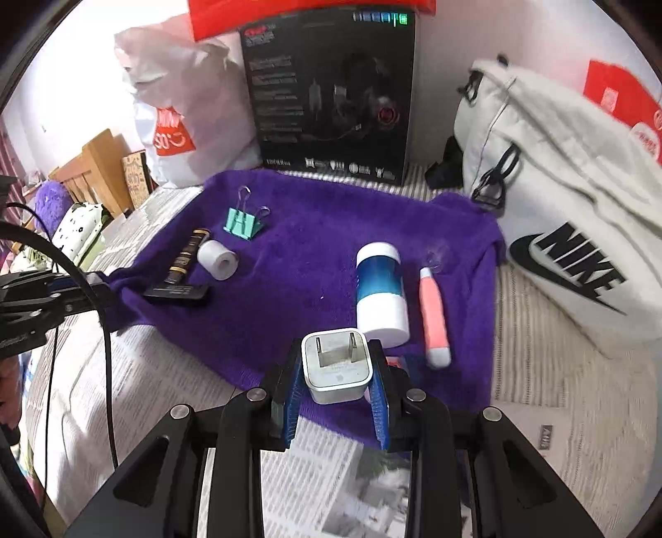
If the pink tube located at column 437, row 351 were moved halfway toward the white wall charger located at column 336, row 357, would it then be left of the white wall charger located at column 336, row 357 in the camera's view?
no

Were both items moved onto the same ray from the camera without changing their distances, which would be the occluded one, the pink tube located at column 437, row 351 or the white wall charger located at column 336, row 357?
the pink tube

Would a student be correct in claiming the camera is closer to the white wall charger located at column 336, row 357 than to the pink tube located at column 437, row 351?
yes

Suppose the robot spins its wrist half a turn around the camera's viewing axis. Would the white wall charger located at column 336, row 357 then appear right or left of the pink tube located at column 437, row 351?
right

